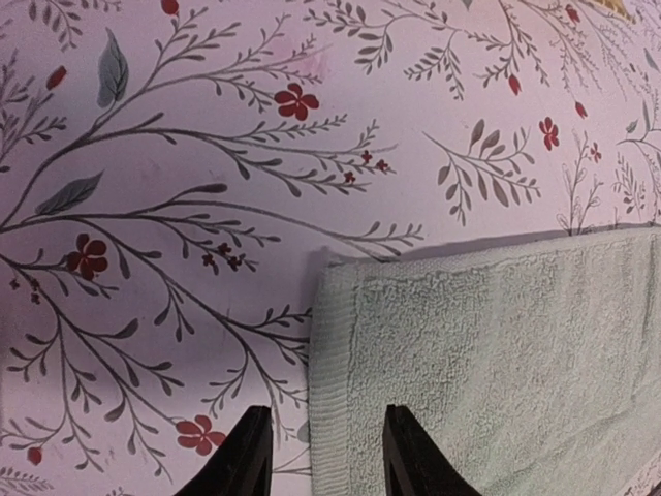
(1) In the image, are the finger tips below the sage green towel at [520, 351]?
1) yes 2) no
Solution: 1
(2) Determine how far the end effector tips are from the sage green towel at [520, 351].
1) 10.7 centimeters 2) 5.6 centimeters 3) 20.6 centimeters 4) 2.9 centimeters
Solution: 1
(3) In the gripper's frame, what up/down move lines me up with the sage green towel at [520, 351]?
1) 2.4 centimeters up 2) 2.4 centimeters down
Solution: 2
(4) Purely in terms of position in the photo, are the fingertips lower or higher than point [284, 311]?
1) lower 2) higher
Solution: 1
